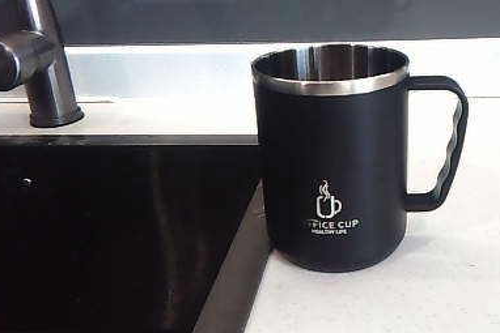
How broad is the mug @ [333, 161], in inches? Around 4.4in.
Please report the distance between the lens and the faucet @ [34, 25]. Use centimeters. Around 53.7cm.
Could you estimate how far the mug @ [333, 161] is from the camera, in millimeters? Around 296mm.
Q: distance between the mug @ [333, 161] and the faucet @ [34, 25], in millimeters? Around 379mm.
